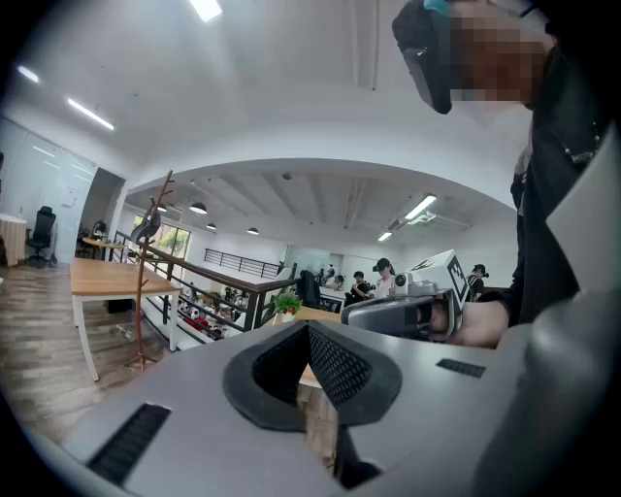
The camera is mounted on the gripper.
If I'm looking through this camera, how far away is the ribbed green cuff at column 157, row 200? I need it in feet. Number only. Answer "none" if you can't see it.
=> none
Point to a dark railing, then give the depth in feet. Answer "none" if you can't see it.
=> column 224, row 282, 4.1 feet
